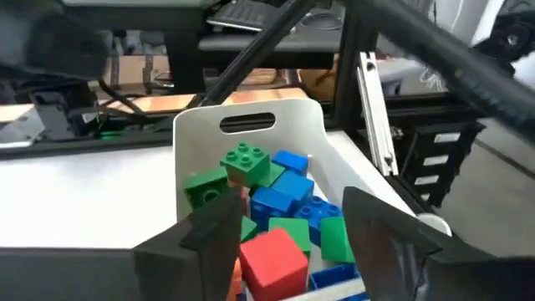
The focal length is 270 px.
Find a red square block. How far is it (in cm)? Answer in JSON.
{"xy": [273, 260], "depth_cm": 15.8}
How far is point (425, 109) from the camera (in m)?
0.420
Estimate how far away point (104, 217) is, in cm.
25.5
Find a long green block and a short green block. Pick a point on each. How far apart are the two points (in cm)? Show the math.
Long green block: pixel (246, 162), depth: about 23.2 cm
Short green block: pixel (294, 225), depth: about 20.7 cm
Gap in the image plane: about 6.1 cm
Depth gap = 23.2 - 20.7 = 2.5 cm
Straight-line distance = sqrt(gap in the image plane^2 + depth gap^2) = sqrt(6.1^2 + 2.5^2) = 6.6 cm
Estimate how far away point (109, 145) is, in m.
0.349
